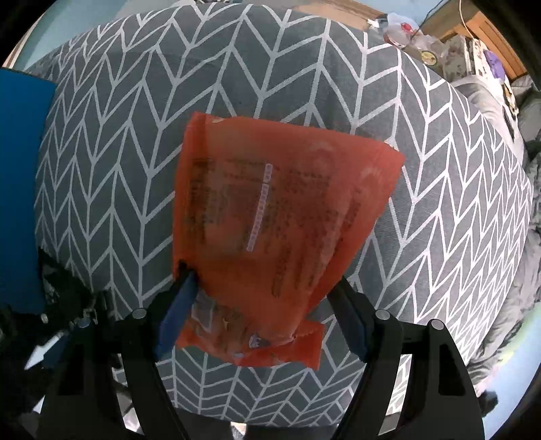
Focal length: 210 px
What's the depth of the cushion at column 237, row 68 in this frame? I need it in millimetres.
~105 mm
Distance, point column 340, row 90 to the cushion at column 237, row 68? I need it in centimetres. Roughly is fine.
~7 cm
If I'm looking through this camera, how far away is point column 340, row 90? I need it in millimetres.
~104 mm
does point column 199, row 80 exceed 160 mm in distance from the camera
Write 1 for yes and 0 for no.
0
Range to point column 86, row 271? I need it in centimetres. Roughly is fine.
~14 cm
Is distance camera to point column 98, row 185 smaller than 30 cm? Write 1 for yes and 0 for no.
1
